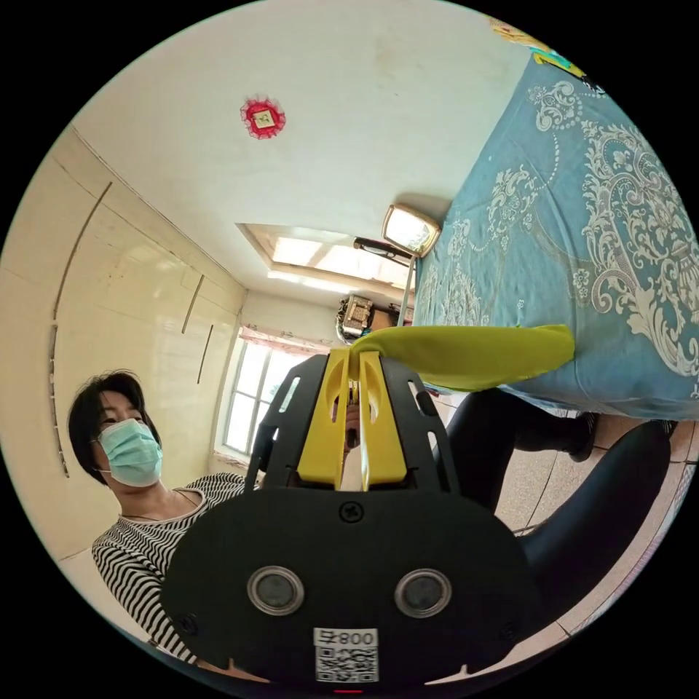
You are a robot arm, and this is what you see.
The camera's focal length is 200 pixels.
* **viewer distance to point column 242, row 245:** 9 feet
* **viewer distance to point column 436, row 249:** 5 feet
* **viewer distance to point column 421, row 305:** 5 feet
